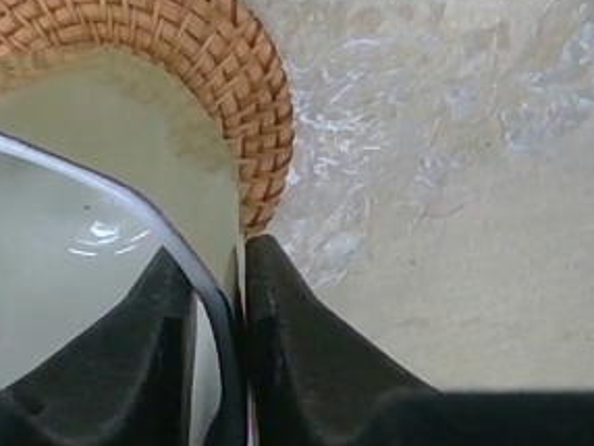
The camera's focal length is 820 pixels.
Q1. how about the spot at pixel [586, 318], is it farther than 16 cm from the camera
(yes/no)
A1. yes

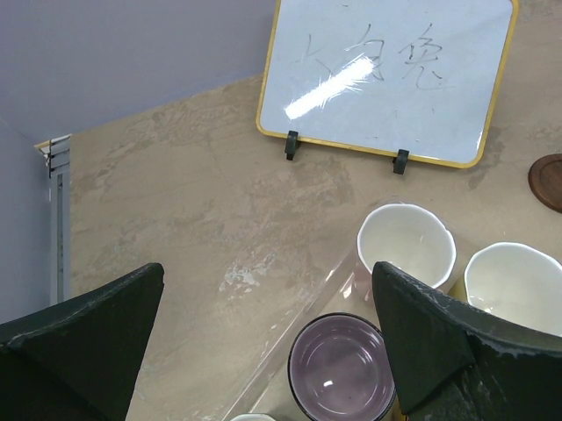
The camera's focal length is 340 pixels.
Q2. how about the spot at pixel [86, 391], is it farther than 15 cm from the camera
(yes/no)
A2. no

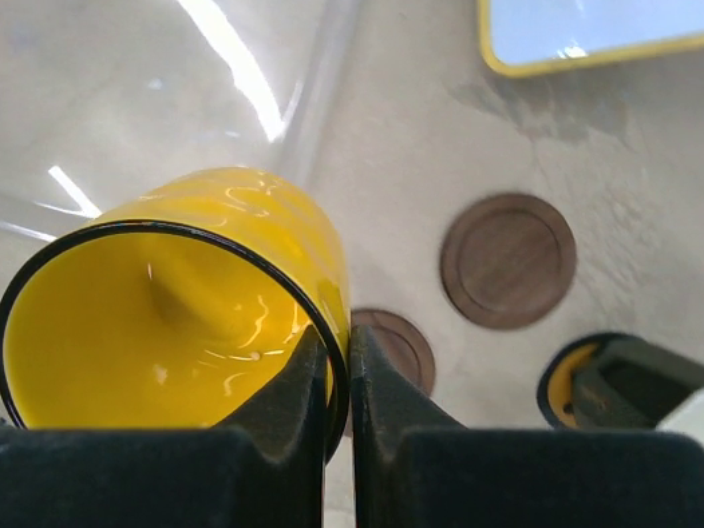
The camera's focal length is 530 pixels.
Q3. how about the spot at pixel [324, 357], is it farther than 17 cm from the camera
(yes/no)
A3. no

